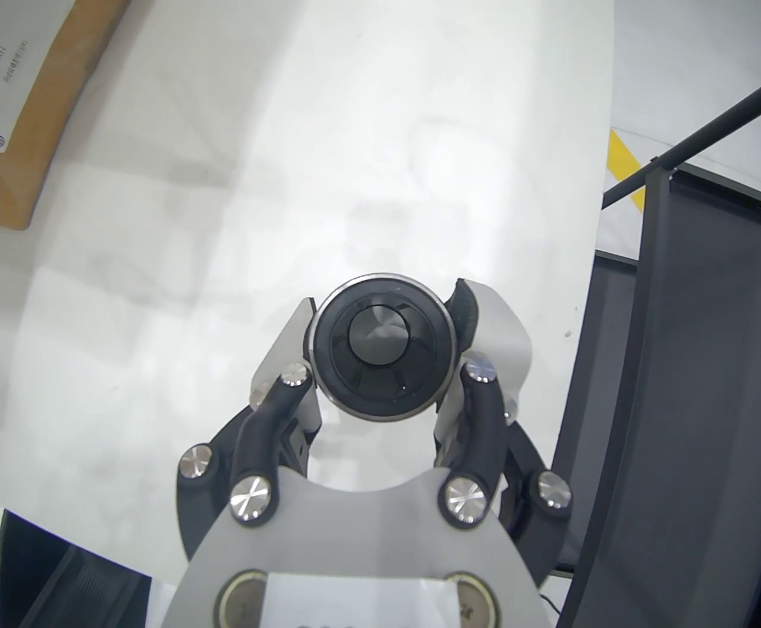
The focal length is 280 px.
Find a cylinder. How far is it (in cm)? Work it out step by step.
Pixel: (381, 341)
Edge pixels: (361, 276), (404, 417)
Size in the image = sqrt((404 - 361)**2 + (417 - 276)**2) = 147 px
Real size ~ 4.9 cm
Depth = focal length * real size / size in the image = 280 * 4.9 / 147 = 9.3 cm
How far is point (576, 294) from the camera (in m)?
0.170
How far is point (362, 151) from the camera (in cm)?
17.6
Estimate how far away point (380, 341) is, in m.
0.103
